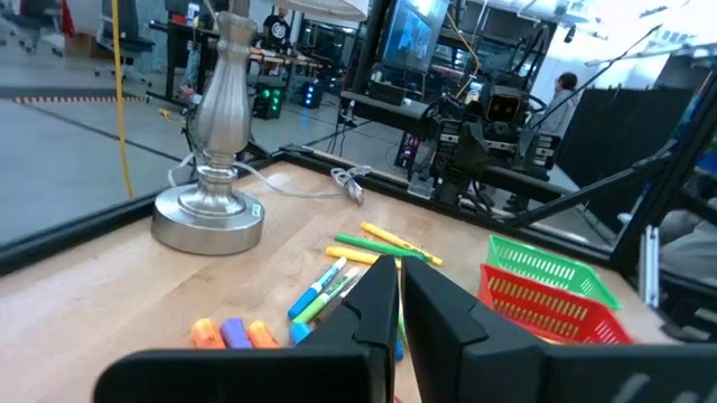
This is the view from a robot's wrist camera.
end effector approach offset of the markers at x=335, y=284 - 10.0 inches
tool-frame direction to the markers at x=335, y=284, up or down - down
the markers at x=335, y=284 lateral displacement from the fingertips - left by 1.6 inches
